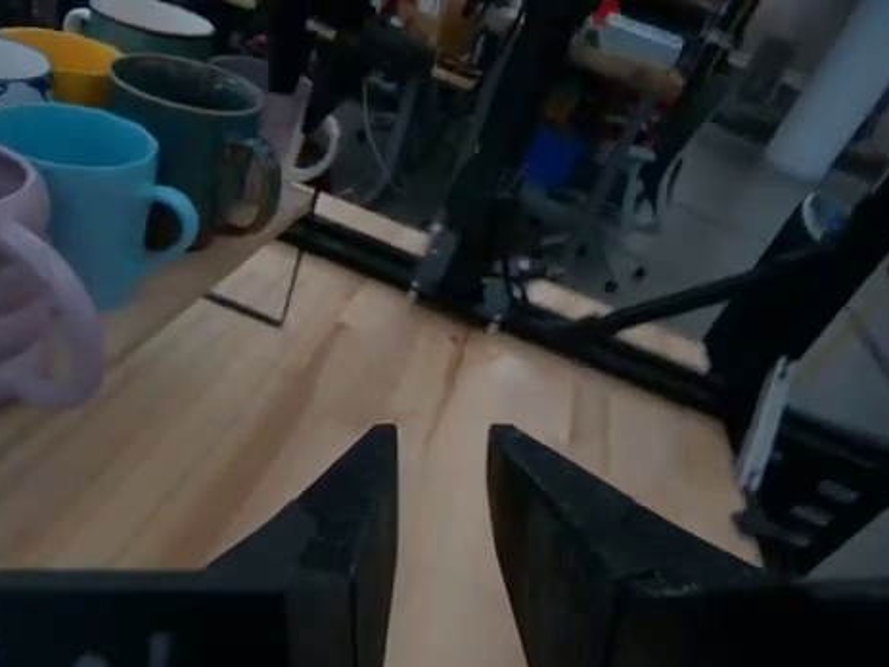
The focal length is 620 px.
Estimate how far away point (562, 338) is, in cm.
76.9
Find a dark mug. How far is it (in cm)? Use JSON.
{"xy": [209, 115], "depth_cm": 37.2}
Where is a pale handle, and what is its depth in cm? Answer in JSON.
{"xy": [43, 391], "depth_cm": 27.4}
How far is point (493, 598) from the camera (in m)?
0.467
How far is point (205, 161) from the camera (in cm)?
38.5
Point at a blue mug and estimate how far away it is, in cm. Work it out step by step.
Location: (91, 150)
Edge pixels: (47, 104), (154, 269)
Size in the image = sqrt((154 - 47)^2 + (269 - 104)^2) = 197 px
Physical size: about 11.0 cm
Distance = focal length * physical size / size in the image = 620 * 11.0 / 197 = 34.6 cm
